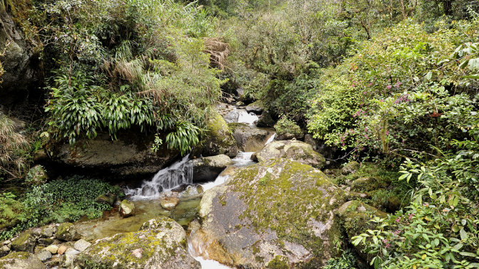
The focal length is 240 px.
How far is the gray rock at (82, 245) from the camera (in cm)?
467.2
